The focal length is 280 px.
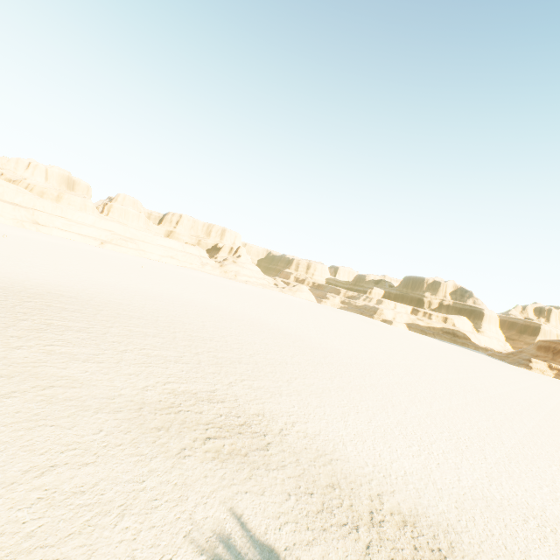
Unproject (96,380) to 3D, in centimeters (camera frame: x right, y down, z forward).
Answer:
(-651, 356, 995)

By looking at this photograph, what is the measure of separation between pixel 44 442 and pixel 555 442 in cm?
2619

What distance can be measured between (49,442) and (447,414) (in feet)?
63.8

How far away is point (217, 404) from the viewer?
34.8 feet

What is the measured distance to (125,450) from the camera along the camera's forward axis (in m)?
7.07

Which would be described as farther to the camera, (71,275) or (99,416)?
(71,275)

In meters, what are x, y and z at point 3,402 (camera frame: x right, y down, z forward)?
(-7.46, 3.30, 7.57)

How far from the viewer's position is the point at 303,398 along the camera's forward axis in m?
13.4

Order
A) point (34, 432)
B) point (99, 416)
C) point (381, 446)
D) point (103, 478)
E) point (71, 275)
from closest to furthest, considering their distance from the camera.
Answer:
point (103, 478) → point (34, 432) → point (99, 416) → point (381, 446) → point (71, 275)

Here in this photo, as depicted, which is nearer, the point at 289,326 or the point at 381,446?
the point at 381,446

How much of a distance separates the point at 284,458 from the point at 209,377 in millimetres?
5571

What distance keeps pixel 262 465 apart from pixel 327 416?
202 inches

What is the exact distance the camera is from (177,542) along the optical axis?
5.18m

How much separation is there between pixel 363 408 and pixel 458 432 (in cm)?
530

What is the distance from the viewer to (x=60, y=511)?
16.9 feet

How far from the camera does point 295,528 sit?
6.20 metres

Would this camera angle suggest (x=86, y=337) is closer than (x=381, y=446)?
No

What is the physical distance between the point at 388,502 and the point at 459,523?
2065 millimetres

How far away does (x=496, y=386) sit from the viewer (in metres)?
32.6

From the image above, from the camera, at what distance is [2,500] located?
199 inches

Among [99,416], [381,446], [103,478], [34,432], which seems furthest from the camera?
[381,446]

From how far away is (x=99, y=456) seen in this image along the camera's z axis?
6656mm

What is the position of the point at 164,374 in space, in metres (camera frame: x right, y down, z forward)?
(-4.90, 4.01, 11.92)
